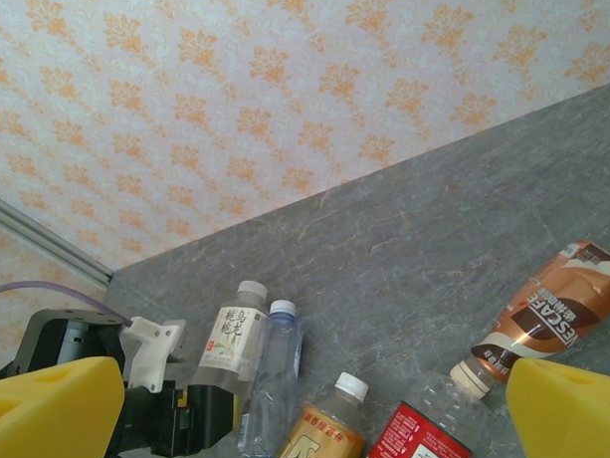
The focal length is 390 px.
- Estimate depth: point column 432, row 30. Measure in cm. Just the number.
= 45.7
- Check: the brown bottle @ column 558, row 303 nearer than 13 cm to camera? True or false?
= false
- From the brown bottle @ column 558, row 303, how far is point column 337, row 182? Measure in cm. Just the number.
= 39.9
